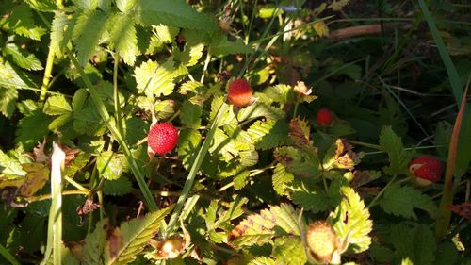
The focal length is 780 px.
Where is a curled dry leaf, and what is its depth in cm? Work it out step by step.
Position in the image: (341, 156)
Edge pixels: (324, 159), (361, 154)
Size in the image = sqrt((361 - 324)^2 + (159 - 154)^2) = 37 px
Physical size: about 2.4 cm
Depth = focal length * physical size / size in the image = 780 * 2.4 / 37 = 50.6 cm
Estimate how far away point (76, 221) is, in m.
0.52
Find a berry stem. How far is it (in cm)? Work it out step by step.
Position in the image: (381, 192)
Edge pixels: (367, 207), (397, 174)
Size in the image = sqrt((397 - 367)^2 + (207 - 174)^2) = 45 px
Physical size: about 2.7 cm
Depth = focal length * physical size / size in the image = 780 * 2.7 / 45 = 46.8 cm
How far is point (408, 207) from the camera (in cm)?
48.0
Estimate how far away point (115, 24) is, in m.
0.46
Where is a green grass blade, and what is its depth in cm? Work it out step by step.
Position in the image: (116, 137)
Edge pixels: (69, 50), (155, 210)
Size in the image = sqrt((155 - 69)^2 + (210 - 50)^2) = 182 px
Physical size: about 10.9 cm
Depth = focal length * physical size / size in the image = 780 * 10.9 / 182 = 46.7 cm
